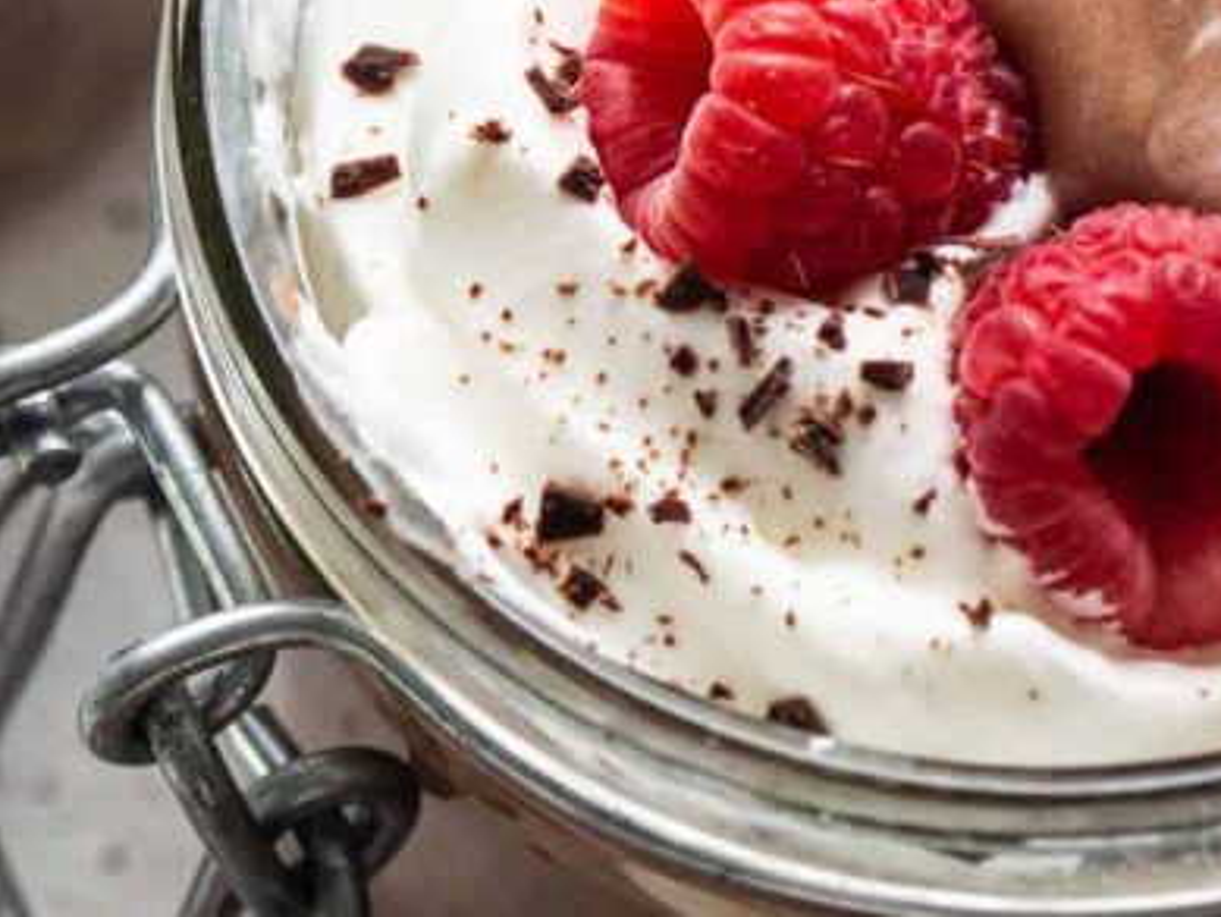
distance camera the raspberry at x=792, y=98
23.0 cm.
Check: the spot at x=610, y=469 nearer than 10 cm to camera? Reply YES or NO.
NO.
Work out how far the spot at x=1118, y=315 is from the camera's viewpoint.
22.6 cm.
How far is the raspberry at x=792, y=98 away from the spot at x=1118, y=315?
1.8 cm.
